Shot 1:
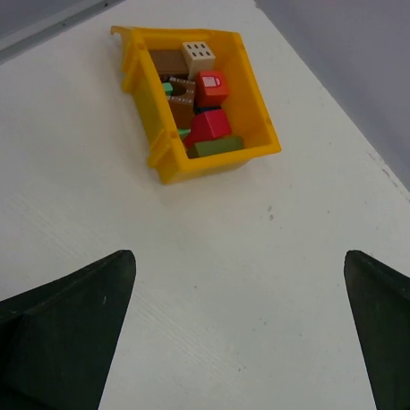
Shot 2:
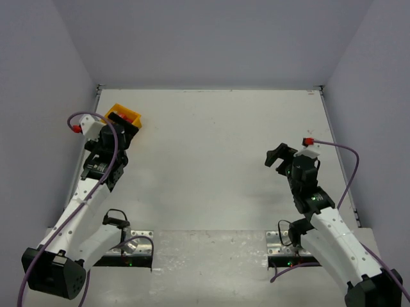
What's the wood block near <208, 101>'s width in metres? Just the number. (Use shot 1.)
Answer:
0.037
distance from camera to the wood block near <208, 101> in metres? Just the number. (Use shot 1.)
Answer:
0.389
